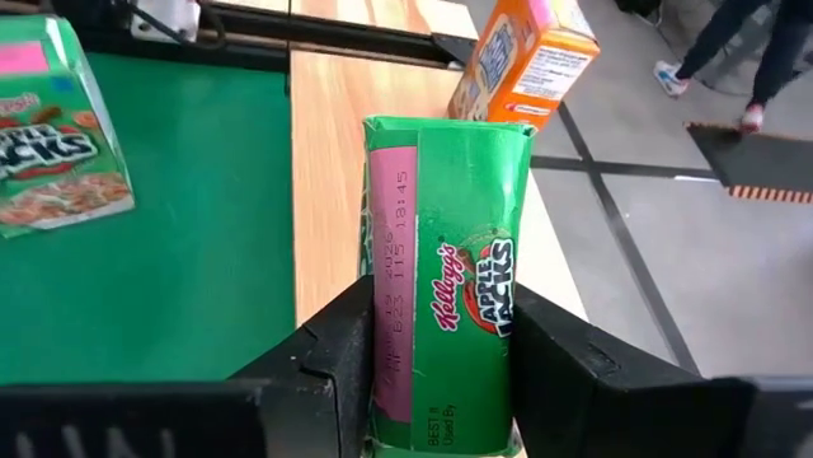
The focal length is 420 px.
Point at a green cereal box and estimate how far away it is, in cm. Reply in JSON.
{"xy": [447, 166], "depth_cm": 8.8}
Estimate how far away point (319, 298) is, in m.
0.245
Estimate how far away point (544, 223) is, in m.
0.325
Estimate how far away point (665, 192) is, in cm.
178.0
